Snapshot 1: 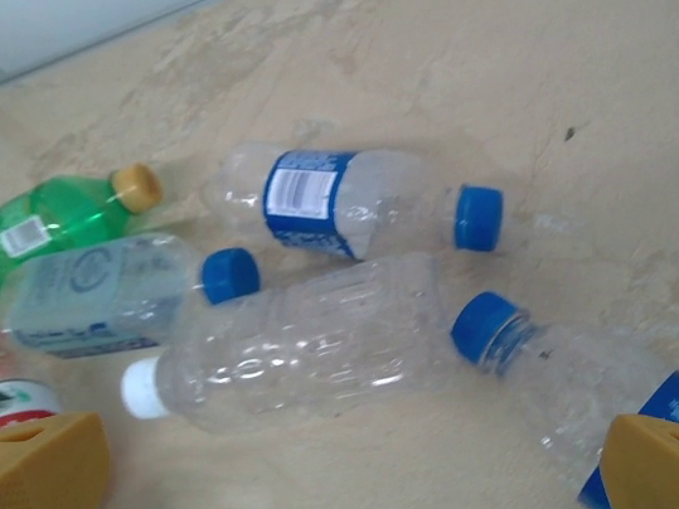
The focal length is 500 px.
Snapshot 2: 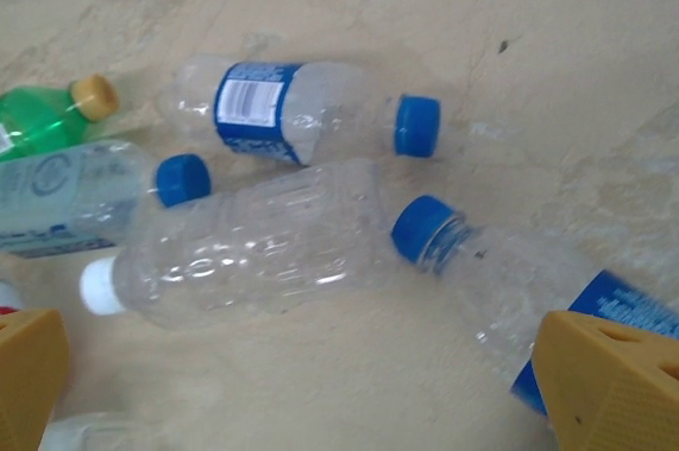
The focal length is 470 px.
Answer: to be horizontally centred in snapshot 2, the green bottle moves right.
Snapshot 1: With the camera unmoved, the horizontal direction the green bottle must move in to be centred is right.
